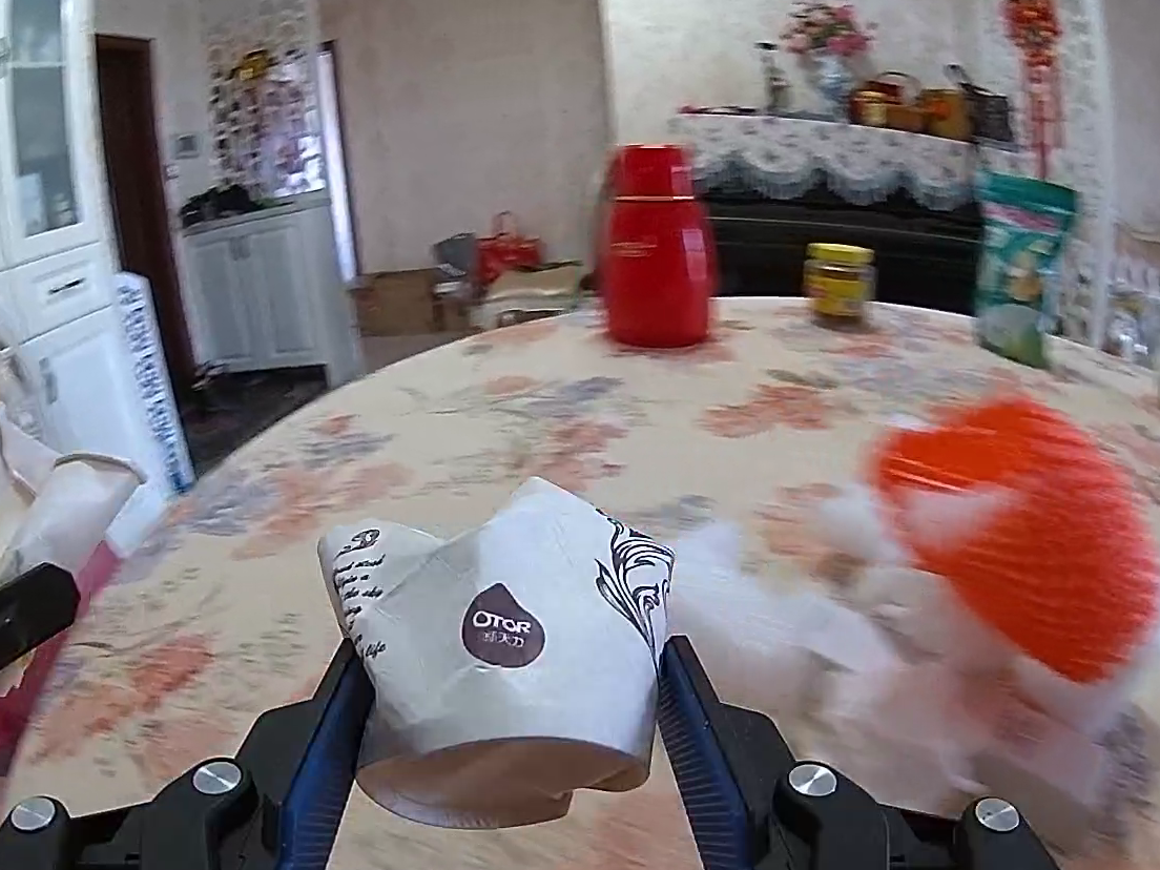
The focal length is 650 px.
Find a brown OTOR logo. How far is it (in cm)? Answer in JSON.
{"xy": [511, 633], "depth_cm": 9.5}
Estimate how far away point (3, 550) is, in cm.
14.3
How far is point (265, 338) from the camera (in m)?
3.20
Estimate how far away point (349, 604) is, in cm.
10.4
